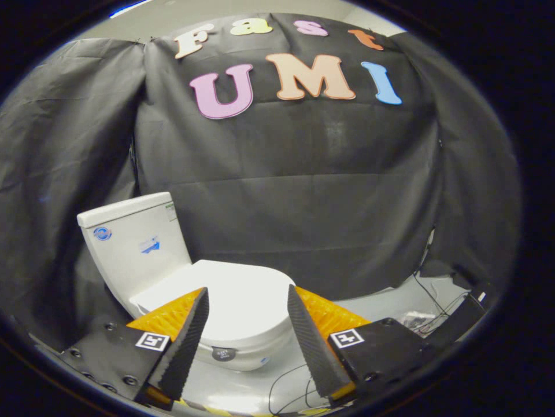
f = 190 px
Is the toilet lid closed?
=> Yes, the toilet lid is closed.
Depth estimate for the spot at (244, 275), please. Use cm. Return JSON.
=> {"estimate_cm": 48.4}
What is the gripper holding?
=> Nothing.
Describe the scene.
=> A white toilet with its lid closed stands on a pale floor in front of black fabric drapes. Colourful letters spelling "Fast UMI" are fixed to the drapes above it. The open jaws of a black and orange gripper reach in from the bottom of the view, and dark cables lie on the floor to the right.
